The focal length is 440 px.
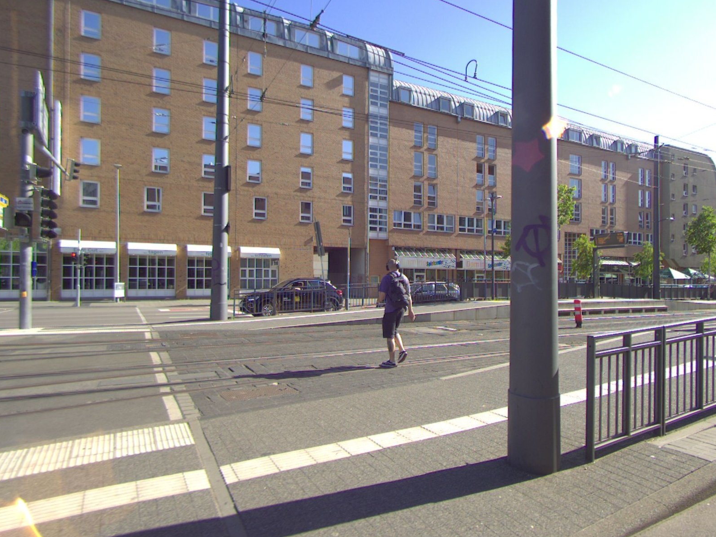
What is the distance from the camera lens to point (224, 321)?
13496mm

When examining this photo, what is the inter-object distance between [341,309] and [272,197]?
22.2 meters

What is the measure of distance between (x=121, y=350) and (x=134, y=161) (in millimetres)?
27001

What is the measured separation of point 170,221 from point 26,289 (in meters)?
9.68

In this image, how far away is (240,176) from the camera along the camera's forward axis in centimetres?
3486

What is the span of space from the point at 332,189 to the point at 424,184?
9.85 meters

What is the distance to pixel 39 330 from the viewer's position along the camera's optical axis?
35.5ft

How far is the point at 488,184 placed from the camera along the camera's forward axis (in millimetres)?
46836

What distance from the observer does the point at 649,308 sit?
822 inches

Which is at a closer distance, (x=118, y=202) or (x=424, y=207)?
(x=118, y=202)

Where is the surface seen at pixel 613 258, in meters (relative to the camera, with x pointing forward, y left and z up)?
(56.23, -32.61, 1.25)

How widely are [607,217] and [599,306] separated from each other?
144ft

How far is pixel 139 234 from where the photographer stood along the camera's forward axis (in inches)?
1240

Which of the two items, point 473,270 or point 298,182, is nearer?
point 298,182

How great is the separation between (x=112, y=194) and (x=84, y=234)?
3.19m

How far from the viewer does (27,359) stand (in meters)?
7.40

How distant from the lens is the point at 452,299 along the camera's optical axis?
18844mm

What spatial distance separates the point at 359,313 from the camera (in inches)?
563

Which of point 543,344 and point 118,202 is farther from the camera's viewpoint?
point 118,202

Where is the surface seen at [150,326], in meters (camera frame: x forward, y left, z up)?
(11.83, 5.50, -1.49)

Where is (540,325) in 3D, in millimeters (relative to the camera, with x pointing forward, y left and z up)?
(3270, -1356, -406)

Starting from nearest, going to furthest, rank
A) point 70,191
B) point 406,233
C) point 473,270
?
point 70,191, point 406,233, point 473,270

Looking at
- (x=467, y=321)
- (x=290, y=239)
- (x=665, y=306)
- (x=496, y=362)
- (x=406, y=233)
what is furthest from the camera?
(x=406, y=233)
